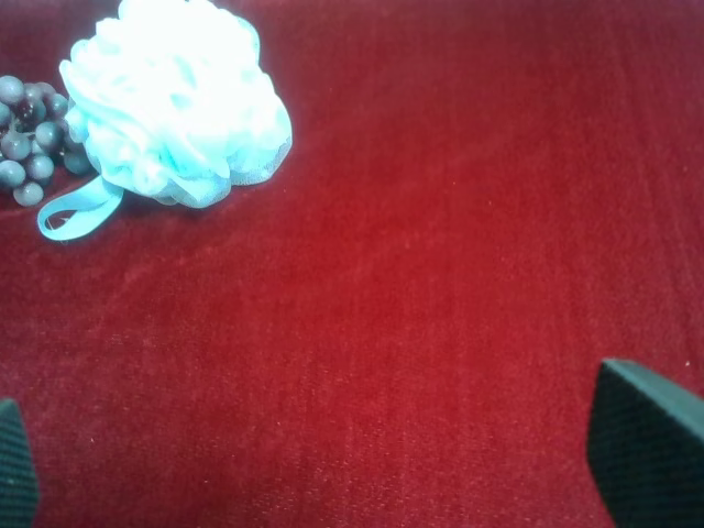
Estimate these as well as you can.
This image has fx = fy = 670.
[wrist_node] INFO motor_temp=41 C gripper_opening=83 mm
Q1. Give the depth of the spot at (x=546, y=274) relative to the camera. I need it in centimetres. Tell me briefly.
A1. Around 42.7 cm.

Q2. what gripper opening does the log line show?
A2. The log line shows a gripper opening of 83 mm.

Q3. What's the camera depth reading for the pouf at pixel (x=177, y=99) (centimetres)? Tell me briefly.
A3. I'd say 39.6 cm.

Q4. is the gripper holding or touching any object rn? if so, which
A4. No, the gripper is open and isn't holding any object.

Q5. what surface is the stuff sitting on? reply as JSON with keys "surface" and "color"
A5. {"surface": "fabric", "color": "red"}

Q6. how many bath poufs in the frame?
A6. There is one bath pouf in the frame.

